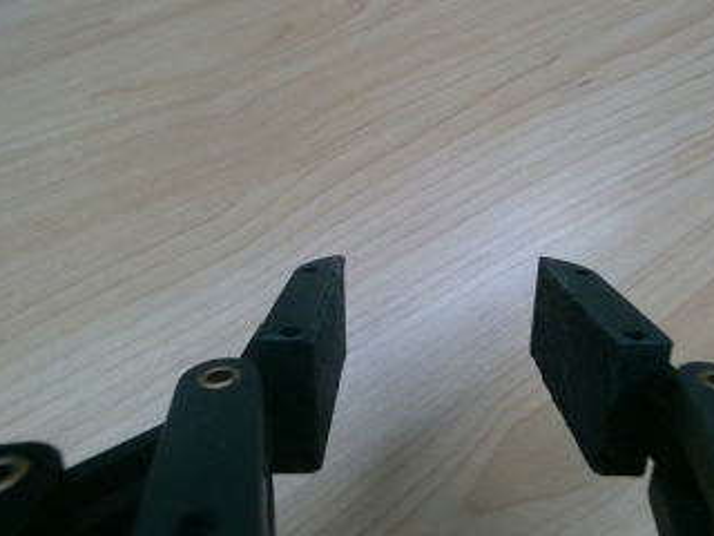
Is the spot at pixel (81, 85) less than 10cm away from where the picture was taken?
no

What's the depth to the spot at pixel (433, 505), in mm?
124mm

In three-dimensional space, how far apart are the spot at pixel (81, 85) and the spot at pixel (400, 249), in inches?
6.9in

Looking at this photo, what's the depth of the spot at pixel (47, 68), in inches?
9.6in

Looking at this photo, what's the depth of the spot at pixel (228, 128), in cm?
20.9cm

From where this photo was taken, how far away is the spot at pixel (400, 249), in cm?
16.8cm

